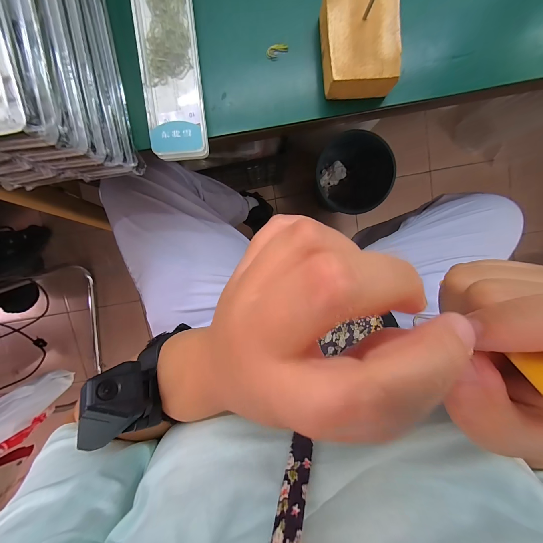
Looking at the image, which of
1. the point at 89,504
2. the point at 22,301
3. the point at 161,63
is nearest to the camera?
the point at 89,504

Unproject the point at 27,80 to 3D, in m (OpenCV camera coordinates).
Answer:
(-0.165, -0.129, 0.160)

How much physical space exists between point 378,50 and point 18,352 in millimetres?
1783

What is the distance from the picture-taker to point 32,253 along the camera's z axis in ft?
3.127

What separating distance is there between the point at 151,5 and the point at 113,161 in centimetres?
16.9

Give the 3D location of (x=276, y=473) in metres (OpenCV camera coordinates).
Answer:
(0.003, 0.113, 0.133)

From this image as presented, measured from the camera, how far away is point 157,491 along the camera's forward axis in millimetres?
140

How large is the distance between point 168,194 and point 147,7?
210 millimetres

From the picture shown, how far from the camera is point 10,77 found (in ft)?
0.494

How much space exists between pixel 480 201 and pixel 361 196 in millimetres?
432

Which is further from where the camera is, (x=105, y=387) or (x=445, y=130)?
(x=445, y=130)

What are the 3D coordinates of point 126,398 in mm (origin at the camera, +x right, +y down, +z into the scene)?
(-86, 75, 140)

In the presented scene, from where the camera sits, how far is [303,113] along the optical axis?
26.3 centimetres

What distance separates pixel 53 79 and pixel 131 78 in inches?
4.49

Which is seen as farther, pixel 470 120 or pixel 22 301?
pixel 22 301

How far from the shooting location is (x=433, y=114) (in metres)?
0.911

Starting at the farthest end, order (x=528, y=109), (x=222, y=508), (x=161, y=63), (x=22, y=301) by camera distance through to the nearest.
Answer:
(x=22, y=301) > (x=528, y=109) > (x=161, y=63) > (x=222, y=508)

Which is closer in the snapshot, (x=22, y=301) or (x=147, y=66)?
(x=147, y=66)

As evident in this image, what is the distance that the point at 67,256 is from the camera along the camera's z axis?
107.3 centimetres

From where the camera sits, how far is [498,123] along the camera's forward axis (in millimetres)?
835

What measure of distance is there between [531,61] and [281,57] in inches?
29.35

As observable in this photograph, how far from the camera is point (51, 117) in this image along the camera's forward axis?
17.2 cm

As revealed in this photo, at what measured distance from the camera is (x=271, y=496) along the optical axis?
0.414 feet
